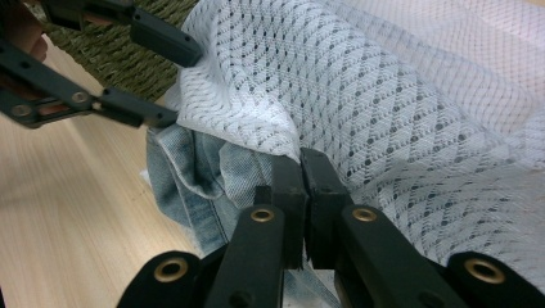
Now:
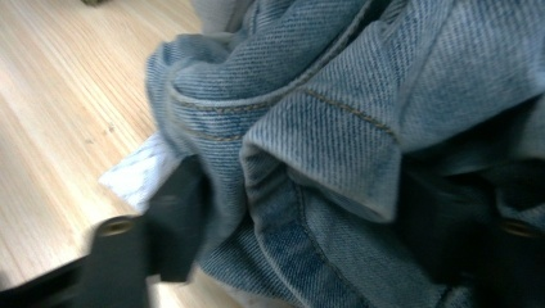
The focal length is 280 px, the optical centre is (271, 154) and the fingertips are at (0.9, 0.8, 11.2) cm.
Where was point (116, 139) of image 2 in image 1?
[146, 197]
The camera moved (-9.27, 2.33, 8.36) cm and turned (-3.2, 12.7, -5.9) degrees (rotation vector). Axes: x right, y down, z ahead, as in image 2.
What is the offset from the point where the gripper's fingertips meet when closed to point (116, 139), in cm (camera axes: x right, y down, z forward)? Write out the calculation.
Match in image 1: (146, 197)
Lens distortion: small
Without the rotation = (146, 197) rotated by (3.2, -12.7, 5.9) degrees = (59, 168)
Parallax in x = 59 - 116 = -57 px
Pixels from centre = 59 - 271 = -212 px
Depth = (focal length * move right - pixels from centre * move ahead) / parallax = (280 * (-9.27) - (-212) * 8.36) / (-57) = (-2595.6 - (-1772.32)) / (-57) = -823.28 / (-57) = 14.4 cm
Right of the camera = (x - centre x) * depth / focal length = (116 - 271) * 14.4 / 280 = -8.0 cm
Down from the camera = (y - centre y) * depth / focal length = (139 - 154) * 14.4 / 280 = -0.8 cm
Offset = (right, down, depth) - fingertips = (-8.0, -0.8, 14.4) - (0.9, 0.8, 11.2) = (-8.9, -1.6, 3.2) cm
Between the fingers? no
